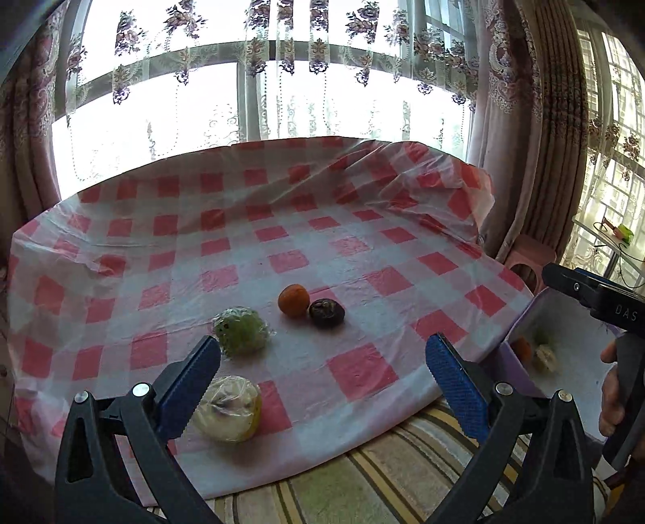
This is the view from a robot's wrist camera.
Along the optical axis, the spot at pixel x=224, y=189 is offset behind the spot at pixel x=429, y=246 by 10.5 cm.
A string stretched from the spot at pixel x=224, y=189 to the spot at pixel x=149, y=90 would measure 39.4 cm.
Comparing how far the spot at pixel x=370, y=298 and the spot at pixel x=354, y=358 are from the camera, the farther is the spot at pixel x=370, y=298.
